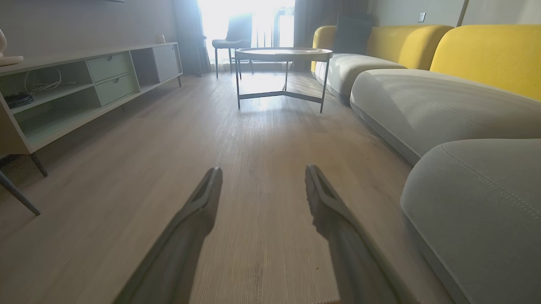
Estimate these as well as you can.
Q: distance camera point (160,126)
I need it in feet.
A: 4.9 feet
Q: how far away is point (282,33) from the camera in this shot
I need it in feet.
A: 11.0 feet
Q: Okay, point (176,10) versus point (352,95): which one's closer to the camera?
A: point (352,95)
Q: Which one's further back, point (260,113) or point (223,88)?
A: point (223,88)
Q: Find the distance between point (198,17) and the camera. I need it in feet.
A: 9.4 feet
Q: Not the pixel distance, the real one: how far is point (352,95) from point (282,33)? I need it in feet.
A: 7.8 feet
